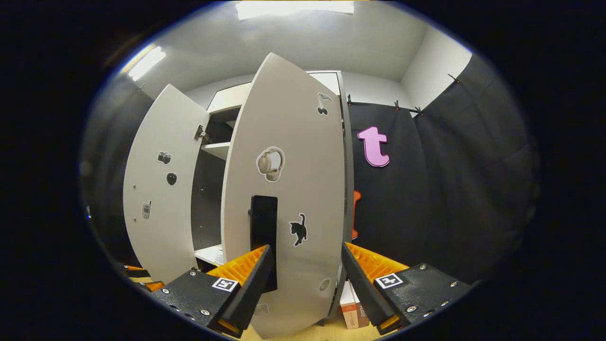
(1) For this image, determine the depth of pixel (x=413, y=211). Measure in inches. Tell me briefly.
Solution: Approximately 25.2 inches.
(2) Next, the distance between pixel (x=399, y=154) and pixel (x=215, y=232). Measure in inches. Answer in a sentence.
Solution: The distance is about 41.7 inches.
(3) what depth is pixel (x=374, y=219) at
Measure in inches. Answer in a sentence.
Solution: Its depth is about 27.3 inches.
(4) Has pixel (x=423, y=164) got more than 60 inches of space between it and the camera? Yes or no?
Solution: No
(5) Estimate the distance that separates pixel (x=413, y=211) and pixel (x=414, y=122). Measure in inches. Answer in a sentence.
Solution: My estimate is 26.6 inches.
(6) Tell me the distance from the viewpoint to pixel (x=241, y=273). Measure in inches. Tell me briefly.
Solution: About 3.4 inches from the camera.
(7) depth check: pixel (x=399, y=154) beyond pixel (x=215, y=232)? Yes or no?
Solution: Yes
